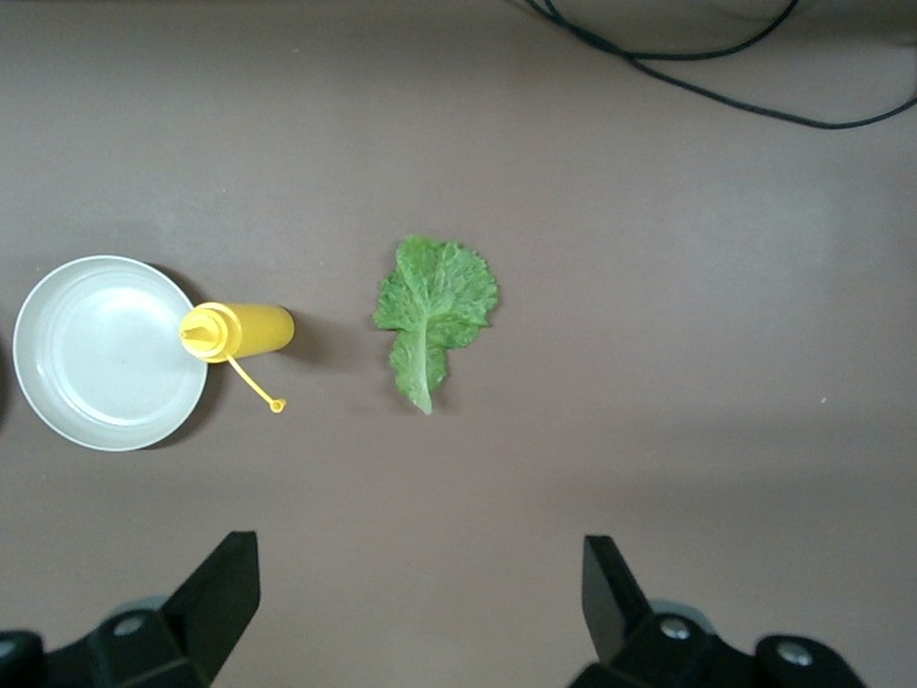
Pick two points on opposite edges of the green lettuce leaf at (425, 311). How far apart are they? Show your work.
Physical size ~ 13.9 cm
Endpoints: (391, 365), (467, 248)
Apparent size = sqrt((467 - 391)**2 + (365 - 248)**2) = 140 px
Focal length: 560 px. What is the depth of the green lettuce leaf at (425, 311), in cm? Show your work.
Depth = focal length * physical size / apparent size = 560 * 13.9 / 140 = 55.6 cm
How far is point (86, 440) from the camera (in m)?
0.57
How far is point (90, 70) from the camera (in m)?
0.56
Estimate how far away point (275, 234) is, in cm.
56.6
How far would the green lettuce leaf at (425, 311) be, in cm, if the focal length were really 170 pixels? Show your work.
Depth = focal length * physical size / apparent size = 170 * 13.9 / 140 = 16.9 cm
